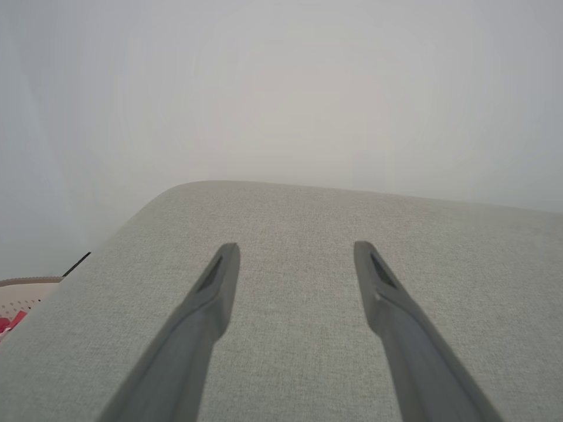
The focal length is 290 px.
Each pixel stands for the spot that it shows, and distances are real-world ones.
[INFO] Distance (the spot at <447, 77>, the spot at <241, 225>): 18.9in
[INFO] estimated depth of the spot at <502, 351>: 9.0in
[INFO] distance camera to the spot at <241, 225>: 15.4in
